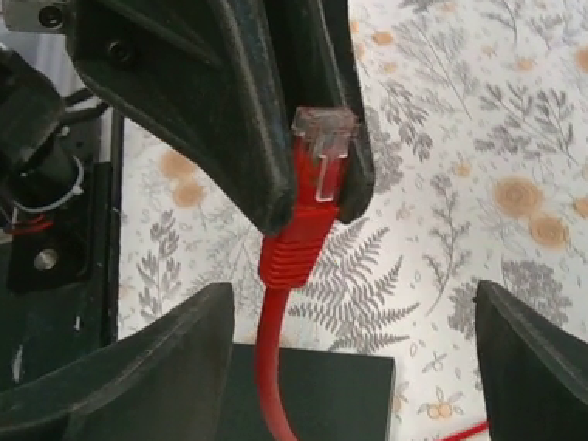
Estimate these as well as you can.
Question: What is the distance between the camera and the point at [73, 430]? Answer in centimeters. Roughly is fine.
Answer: 7cm

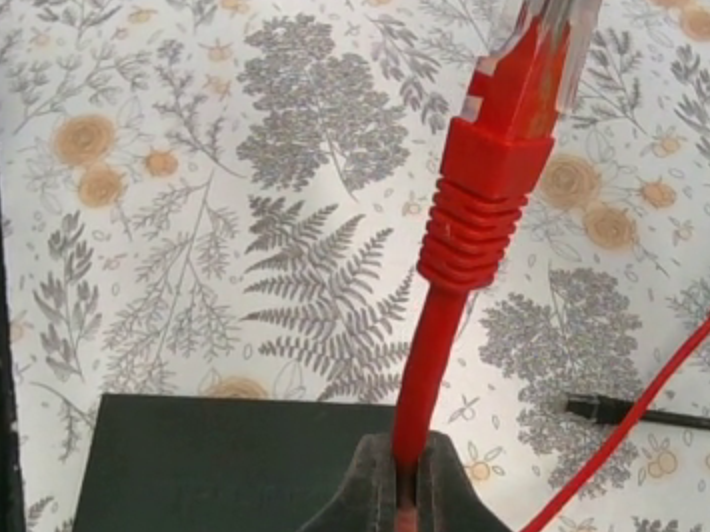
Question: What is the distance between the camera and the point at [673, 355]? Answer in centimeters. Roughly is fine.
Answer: 41cm

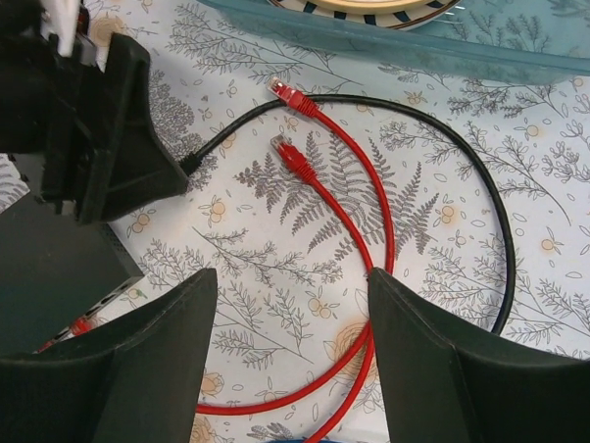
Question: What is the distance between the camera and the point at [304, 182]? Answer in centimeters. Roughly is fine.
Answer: 30cm

